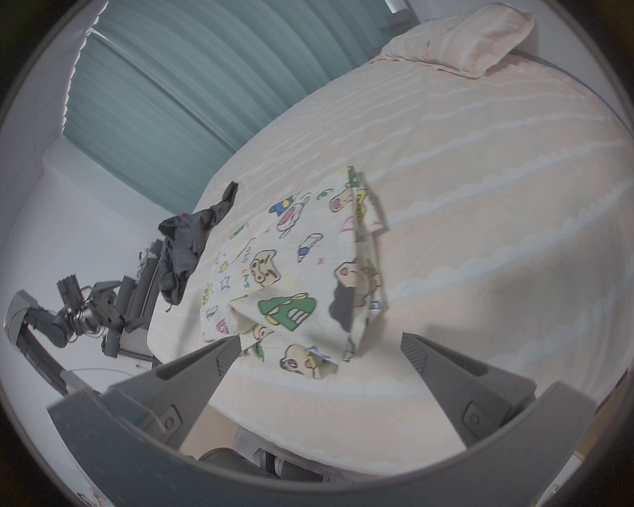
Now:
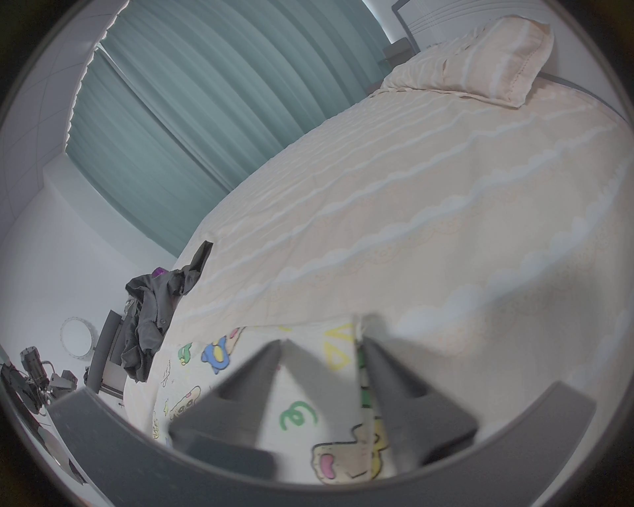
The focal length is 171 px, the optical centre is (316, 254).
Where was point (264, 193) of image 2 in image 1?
[280, 142]
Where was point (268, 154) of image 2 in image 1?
[273, 113]
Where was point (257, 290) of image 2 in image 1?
[292, 188]
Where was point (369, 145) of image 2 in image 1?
[363, 104]
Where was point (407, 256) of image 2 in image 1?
[376, 153]
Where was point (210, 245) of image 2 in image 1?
[236, 184]
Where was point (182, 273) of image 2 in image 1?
[212, 209]
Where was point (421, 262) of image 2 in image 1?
[383, 154]
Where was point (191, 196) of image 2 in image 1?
[197, 158]
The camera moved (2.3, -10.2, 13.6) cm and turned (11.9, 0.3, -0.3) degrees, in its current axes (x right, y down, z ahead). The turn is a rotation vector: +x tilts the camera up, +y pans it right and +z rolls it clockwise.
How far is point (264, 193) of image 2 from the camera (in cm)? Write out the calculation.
Match in image 1: (280, 142)
Lens distortion: too large to triangulate
Estimated depth ≈ 46.3 cm
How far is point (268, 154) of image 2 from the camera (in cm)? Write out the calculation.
Match in image 1: (273, 113)
Lens distortion: too large to triangulate
Estimated depth ≈ 123.9 cm
